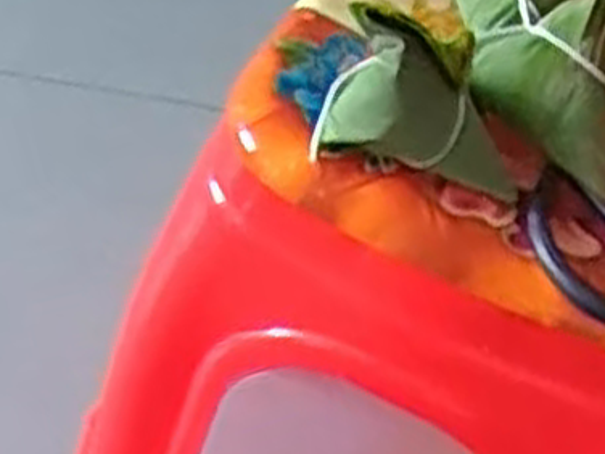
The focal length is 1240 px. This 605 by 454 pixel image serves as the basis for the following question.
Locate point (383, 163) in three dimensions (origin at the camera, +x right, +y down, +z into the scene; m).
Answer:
(0.034, -0.027, 0.548)

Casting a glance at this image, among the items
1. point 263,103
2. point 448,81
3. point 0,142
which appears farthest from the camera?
point 0,142

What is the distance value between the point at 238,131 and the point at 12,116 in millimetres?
786

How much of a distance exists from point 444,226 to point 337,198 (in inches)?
1.86

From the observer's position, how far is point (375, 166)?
0.549 meters

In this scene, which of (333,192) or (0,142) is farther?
(0,142)

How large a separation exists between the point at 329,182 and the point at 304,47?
0.296 feet

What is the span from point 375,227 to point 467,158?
48 millimetres

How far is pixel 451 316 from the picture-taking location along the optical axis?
0.539 metres

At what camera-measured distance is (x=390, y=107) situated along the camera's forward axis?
0.538 meters

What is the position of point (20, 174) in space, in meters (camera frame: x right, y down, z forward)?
(-0.309, -0.058, 1.338)

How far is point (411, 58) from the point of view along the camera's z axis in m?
0.525

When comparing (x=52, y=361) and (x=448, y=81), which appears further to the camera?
(x=52, y=361)

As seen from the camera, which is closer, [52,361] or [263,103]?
[263,103]

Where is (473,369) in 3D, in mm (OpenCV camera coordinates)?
(72, 61, 549)

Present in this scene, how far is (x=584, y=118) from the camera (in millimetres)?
554

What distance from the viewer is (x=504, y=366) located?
0.541 m

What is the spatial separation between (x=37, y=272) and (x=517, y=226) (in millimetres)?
928

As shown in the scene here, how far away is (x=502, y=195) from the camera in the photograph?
0.550 meters

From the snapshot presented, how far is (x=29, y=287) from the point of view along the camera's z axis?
139.0 cm

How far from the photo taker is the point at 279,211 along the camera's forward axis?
56.8 centimetres

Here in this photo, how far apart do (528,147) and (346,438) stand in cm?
42.1

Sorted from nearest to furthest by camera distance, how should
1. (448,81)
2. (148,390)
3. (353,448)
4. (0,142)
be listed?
(448,81) → (148,390) → (353,448) → (0,142)
